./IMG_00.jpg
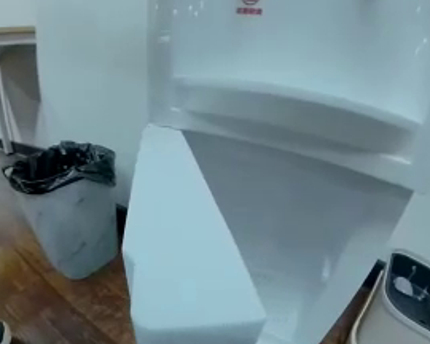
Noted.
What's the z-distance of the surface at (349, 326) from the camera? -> 416mm.
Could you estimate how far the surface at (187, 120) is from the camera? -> 269mm.
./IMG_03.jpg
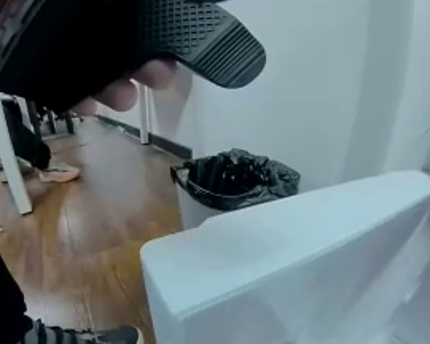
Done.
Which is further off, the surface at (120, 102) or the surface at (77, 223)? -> The surface at (77, 223).
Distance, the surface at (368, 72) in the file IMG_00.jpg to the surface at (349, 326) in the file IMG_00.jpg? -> 497mm.
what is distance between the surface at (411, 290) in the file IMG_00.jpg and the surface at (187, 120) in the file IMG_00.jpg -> 549mm.
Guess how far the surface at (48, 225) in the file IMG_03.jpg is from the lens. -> 763mm.
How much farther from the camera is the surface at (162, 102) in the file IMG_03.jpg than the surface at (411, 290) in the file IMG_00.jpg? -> 1284mm.
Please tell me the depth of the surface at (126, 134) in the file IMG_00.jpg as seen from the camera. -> 569mm.
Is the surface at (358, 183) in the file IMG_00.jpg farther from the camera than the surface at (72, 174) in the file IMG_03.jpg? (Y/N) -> N.
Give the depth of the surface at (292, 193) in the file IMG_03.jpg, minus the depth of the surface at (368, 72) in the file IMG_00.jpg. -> 247mm.
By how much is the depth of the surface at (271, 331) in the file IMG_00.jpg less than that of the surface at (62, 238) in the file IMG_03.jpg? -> 330mm.
